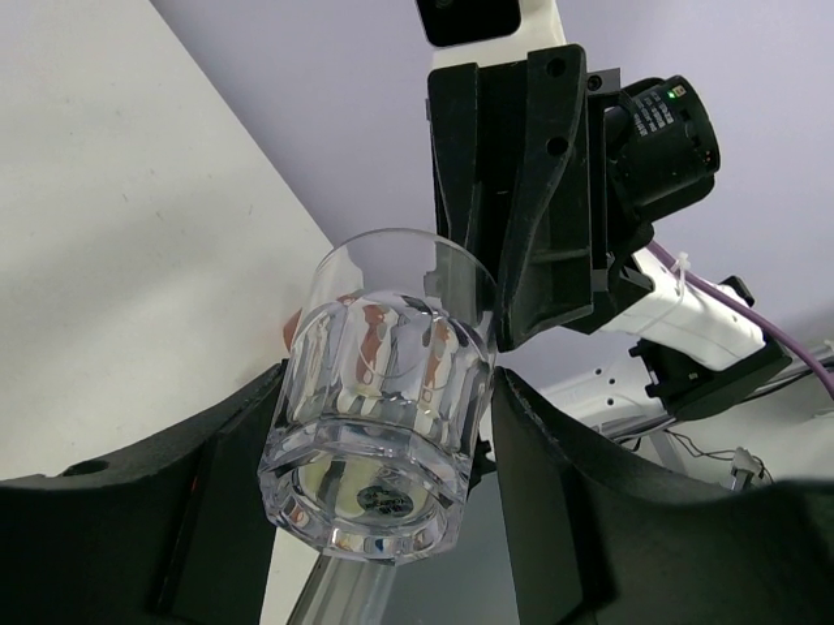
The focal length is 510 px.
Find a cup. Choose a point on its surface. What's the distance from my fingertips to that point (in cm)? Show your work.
Where the fingertips would meet: at (394, 376), depth ≈ 14.9 cm
Cup: at (362, 472), depth ≈ 10.6 cm
Forward = object depth - fingertip depth = 10.6 - 14.9 = -4.3 cm
Right of the fingertips ≈ -0.5 cm
Down from the fingertips ≈ 1.5 cm
Straight-line distance = sqrt(forward^2 + right^2 + down^2) = sqrt((-4.3)^2 + (-0.5)^2 + 1.5^2) = 4.6 cm
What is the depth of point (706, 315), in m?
0.405
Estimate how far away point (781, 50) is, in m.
0.611
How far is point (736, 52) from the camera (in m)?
0.621
